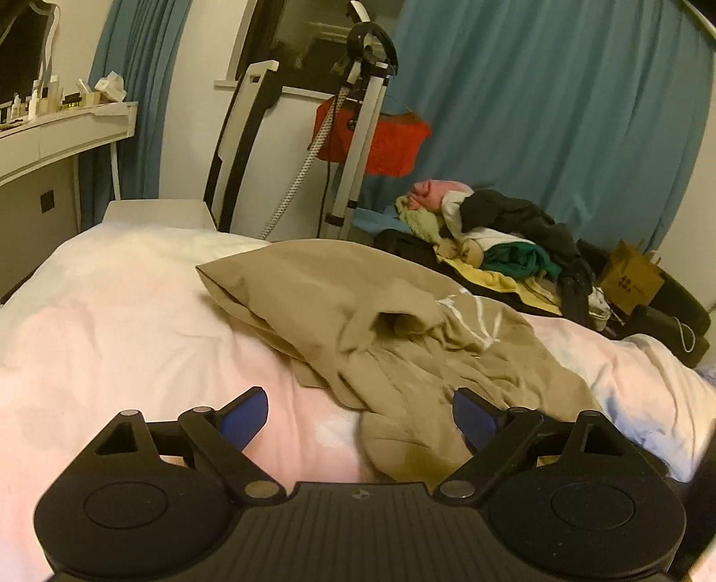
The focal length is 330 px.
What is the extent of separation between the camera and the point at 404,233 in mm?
1062

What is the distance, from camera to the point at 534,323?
0.47m

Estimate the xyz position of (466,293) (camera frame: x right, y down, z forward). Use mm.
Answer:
(115, -23, 359)

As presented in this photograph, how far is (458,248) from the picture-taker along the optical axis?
1010mm

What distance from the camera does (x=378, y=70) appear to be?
0.63m

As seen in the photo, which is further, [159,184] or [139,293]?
[159,184]

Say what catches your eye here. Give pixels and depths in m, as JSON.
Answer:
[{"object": "pink-and-white quilted bed", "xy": [112, 323], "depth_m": 0.226}, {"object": "white drawcords", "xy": [483, 325], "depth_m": 0.340}, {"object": "garment steamer stand", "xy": [362, 125], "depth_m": 0.708}, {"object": "crumpled tan cotton hooded sweatshirt", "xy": [402, 340], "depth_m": 0.281}]

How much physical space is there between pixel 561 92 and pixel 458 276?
0.99 m

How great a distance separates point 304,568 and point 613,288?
5.477ft

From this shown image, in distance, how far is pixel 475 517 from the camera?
0.05 m

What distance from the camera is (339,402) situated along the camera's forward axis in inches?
9.39

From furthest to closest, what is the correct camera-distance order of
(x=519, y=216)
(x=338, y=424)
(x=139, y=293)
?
1. (x=519, y=216)
2. (x=139, y=293)
3. (x=338, y=424)

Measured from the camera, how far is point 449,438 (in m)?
0.21

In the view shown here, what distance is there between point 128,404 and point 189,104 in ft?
4.93

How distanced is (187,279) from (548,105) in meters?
1.45

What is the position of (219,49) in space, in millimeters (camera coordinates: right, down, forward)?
(-616, -1136, 998)

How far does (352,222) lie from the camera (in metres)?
1.09

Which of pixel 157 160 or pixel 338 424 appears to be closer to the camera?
pixel 338 424
